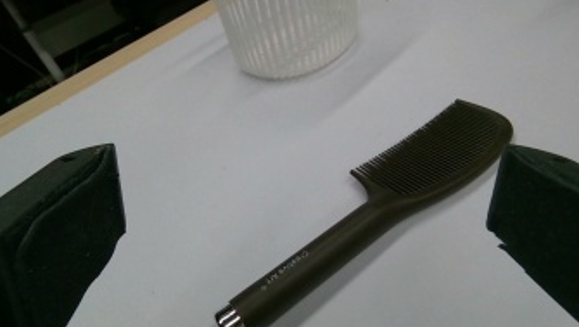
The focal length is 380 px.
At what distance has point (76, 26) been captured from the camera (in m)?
1.537

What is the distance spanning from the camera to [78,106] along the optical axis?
0.368 meters

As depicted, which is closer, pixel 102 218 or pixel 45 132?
pixel 102 218

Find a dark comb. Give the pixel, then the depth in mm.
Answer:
[381, 211], 204 mm

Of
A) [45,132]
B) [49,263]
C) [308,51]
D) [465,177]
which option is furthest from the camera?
[45,132]

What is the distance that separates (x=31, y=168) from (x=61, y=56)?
59.48 inches

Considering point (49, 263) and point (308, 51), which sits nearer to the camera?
point (49, 263)

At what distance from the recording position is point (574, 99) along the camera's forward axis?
25.3 cm

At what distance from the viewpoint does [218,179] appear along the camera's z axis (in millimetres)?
260

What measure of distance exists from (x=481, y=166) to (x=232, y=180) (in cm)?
15.5

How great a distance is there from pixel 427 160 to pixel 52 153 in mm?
302

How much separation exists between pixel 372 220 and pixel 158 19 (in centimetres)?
115.5

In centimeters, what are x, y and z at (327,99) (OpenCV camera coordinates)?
(3.0, -5.1, 30.1)

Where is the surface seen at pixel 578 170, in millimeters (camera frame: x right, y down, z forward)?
(58, 1, 77)

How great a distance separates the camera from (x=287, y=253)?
210mm

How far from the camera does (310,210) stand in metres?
0.228

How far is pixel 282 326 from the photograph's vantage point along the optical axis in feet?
0.599

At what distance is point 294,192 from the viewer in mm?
240
